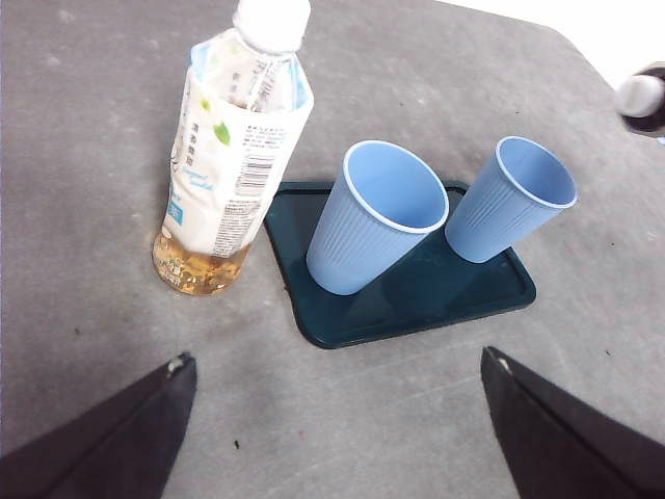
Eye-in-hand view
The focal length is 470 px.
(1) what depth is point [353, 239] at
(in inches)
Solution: 13.3 in.
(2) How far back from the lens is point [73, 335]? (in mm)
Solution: 305 mm.
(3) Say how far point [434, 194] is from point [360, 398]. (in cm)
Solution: 16.6 cm.
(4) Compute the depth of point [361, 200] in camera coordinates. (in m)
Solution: 0.313 m.
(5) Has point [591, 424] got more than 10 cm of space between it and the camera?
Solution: No.
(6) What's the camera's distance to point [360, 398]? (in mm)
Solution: 361 mm.
